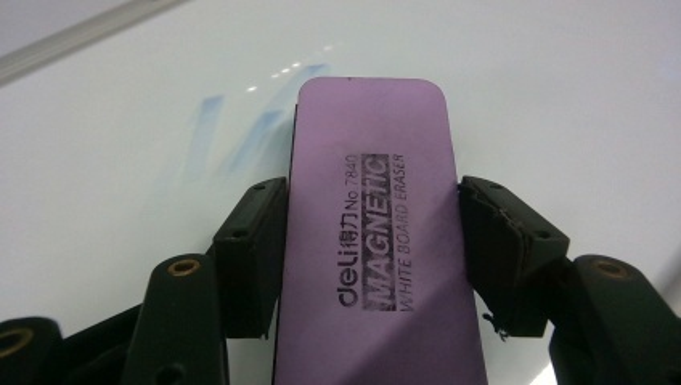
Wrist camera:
Question: Please report the distance between the lens and the purple eraser at 373,233. Report lengths in meters. Leave out the unit.
Answer: 0.087

Question: When you look at this photo, can you tell me which of the two, the point at 42,79 or the point at 389,302, is positioned farther away from the camera that took it?
Answer: point at 42,79

Question: Find the distance between the point at 607,369 and the camera. Report lengths in meters. Leave out the unit.
Answer: 0.048

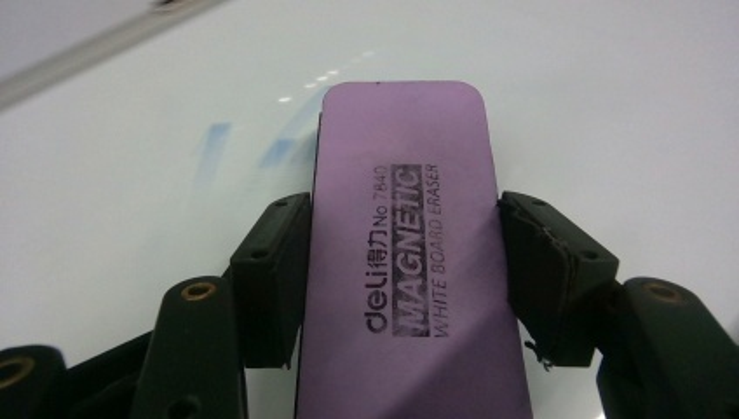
Question: Please report the distance between the lens and the purple magnetic whiteboard eraser at 410,254. Report lengths in meters. Leave out the unit.
Answer: 0.087

Question: When you look at this photo, can you tell me which of the two, the point at 694,23 or the point at 49,236, is positioned farther away from the camera that took it?
Answer: point at 694,23

Question: Find the distance between the point at 621,267 and the camera. Report lengths in meters. Leave out the unit.
Answer: 0.124

